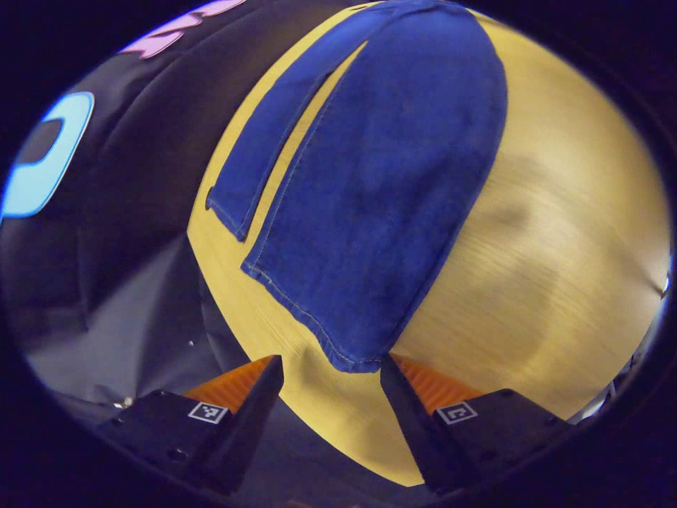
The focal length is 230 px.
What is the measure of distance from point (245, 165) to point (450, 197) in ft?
0.93

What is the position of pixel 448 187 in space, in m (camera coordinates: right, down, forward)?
(0.068, -0.046, 0.121)

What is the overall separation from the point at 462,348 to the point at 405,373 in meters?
0.04

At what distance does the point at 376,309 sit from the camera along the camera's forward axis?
0.15 meters

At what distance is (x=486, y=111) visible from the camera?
0.318ft

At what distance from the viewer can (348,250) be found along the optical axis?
167mm

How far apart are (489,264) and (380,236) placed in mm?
74

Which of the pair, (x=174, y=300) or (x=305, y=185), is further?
(x=174, y=300)

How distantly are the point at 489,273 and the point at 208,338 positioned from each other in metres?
0.56

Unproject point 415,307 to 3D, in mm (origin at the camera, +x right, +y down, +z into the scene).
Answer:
(48, 38, 133)

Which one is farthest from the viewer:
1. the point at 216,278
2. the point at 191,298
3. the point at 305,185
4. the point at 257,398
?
the point at 191,298

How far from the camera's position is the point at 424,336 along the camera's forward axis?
5.10 inches

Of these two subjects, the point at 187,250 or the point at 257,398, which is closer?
the point at 257,398

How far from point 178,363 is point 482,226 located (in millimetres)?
601

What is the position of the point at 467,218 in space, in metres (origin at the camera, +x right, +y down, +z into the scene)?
(0.078, -0.025, 0.119)

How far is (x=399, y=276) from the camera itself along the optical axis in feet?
0.46

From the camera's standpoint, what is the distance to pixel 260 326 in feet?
0.78

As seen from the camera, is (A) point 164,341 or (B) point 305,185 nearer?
(B) point 305,185

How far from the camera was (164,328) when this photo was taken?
1.271ft

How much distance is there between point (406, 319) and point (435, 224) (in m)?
0.07

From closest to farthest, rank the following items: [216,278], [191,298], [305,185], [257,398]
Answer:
[257,398] < [305,185] < [216,278] < [191,298]

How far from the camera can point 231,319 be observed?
285 millimetres

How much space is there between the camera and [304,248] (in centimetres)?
19.9
